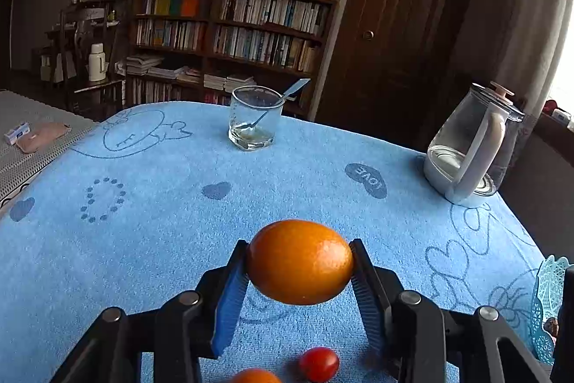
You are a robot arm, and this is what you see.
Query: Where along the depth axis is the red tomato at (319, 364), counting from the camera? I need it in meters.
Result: 0.151 meters
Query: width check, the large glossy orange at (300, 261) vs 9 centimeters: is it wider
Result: nope
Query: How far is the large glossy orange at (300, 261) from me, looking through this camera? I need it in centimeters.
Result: 9.6 centimeters
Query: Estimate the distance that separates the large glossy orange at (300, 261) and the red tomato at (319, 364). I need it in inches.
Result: 4.4 inches
